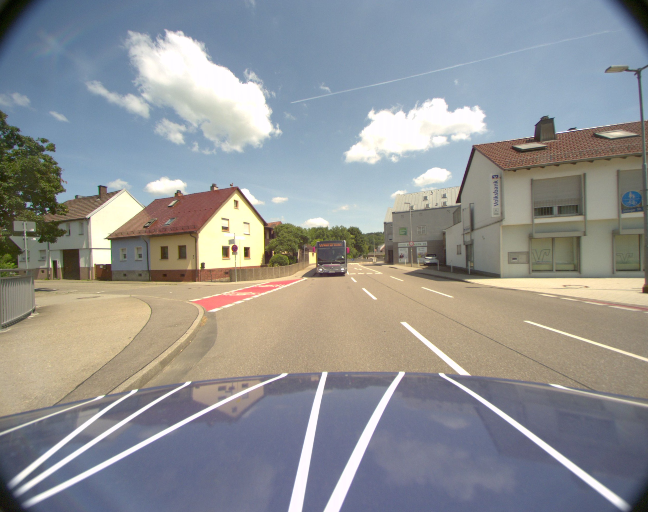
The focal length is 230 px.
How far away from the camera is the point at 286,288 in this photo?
13.2m

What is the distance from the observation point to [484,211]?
51.8 feet

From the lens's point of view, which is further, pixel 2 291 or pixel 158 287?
pixel 158 287

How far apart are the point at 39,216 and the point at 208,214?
9635 mm

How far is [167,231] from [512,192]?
25.7 meters

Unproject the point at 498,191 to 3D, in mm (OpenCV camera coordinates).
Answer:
(9838, -3776, 12920)

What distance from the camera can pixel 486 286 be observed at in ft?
38.9

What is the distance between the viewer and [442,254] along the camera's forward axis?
33.7 metres

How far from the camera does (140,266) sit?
21886mm

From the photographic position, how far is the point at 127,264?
74.2 ft

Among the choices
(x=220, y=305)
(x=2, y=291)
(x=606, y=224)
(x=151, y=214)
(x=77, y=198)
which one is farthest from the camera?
(x=77, y=198)

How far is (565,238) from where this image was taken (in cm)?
1190

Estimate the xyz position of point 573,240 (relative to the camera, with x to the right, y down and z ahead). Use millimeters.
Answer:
(13600, -992, 12486)

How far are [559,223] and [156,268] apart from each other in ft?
97.5

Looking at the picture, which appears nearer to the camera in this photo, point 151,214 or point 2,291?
point 2,291

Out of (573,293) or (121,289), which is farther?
(121,289)

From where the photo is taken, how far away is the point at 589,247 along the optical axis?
11912 millimetres

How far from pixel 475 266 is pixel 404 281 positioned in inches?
281

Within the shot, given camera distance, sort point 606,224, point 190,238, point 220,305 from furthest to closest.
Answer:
point 190,238, point 606,224, point 220,305

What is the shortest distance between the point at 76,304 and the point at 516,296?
17488mm

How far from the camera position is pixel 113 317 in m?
6.50

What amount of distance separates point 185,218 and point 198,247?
4.17 metres

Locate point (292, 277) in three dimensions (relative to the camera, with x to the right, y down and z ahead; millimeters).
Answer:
(-2810, 1648, 19692)
